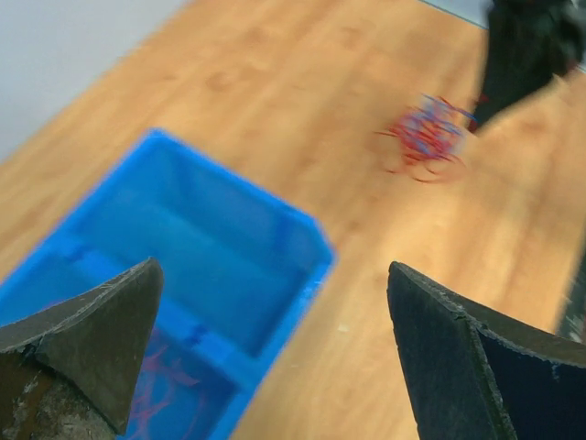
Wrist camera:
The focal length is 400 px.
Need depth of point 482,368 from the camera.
8.3 centimetres
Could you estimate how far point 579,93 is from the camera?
65.0 centimetres
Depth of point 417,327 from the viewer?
11.8 centimetres
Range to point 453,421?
9.5 centimetres
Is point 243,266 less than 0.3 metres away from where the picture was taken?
Nope
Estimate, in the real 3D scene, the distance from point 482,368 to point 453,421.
2.1 centimetres
